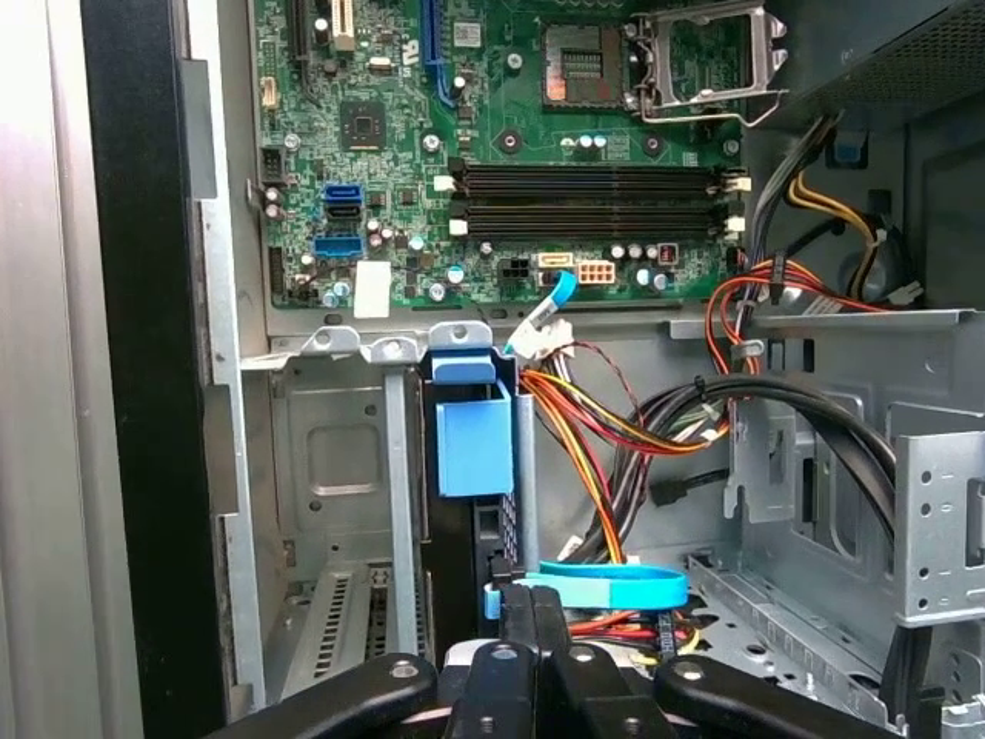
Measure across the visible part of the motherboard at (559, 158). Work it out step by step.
Real size ≈ 24.2 cm
Edge pixels: (259, 158), (739, 158)
Size in pixels = 739 - 259 = 480 px
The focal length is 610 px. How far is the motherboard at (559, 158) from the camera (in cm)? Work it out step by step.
Depth = focal length × real size / size in pixels = 610 × 24.2 / 480 = 30.8 cm
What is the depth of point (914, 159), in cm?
33.8
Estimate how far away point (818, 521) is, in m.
0.275
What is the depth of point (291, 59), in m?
0.282
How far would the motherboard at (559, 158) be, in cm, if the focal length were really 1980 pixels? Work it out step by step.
Depth = focal length × real size / size in pixels = 1980 × 24.2 / 480 = 99.8 cm
